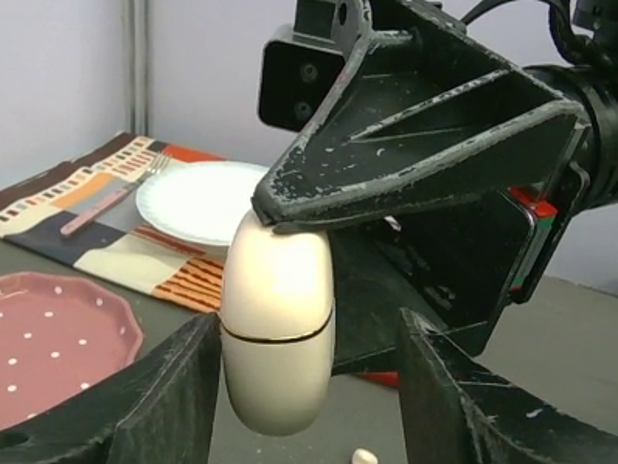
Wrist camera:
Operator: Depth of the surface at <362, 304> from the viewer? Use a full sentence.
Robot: The distance from the camera to the surface at <362, 304> comes out to 18.0 centimeters.
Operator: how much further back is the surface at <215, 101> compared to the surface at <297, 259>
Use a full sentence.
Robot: From the viewpoint, the surface at <215, 101> is farther than the surface at <297, 259> by approximately 75.6 centimeters.
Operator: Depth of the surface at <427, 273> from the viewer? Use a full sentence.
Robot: From where the picture was taken, the surface at <427, 273> is about 20.0 centimeters away.
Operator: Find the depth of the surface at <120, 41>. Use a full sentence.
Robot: Along the camera's viewing axis, the surface at <120, 41> is 86.4 centimeters out.
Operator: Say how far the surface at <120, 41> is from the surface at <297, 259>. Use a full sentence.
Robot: In the real scene, the surface at <120, 41> and the surface at <297, 259> are separated by 83.6 centimeters, point to point.
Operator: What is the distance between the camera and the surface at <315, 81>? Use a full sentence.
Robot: The estimated depth of the surface at <315, 81> from the camera is 25.6 centimeters.
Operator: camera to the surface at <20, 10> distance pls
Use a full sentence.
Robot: Seen from the camera, the surface at <20, 10> lies at a depth of 69.0 centimeters.
